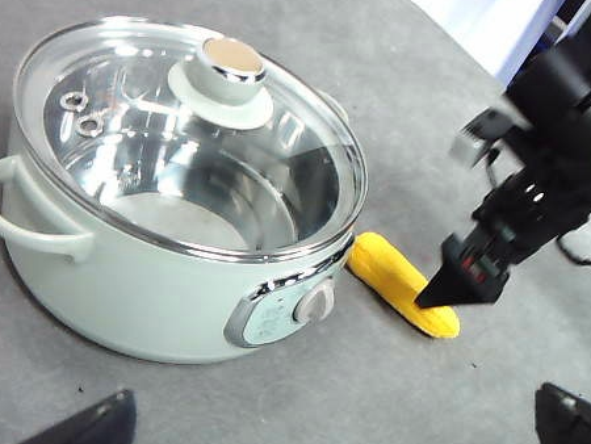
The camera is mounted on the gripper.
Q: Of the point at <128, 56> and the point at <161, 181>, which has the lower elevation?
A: the point at <161, 181>
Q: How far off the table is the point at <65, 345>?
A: 0.0 cm
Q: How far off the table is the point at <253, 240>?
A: 1.9 cm
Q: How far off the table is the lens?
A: 39.2 cm
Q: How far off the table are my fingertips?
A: 28.4 cm
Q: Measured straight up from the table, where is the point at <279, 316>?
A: 8.5 cm
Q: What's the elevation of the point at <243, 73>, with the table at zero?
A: 19.3 cm
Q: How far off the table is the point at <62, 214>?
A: 12.2 cm
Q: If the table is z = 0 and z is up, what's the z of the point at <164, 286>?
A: 10.7 cm
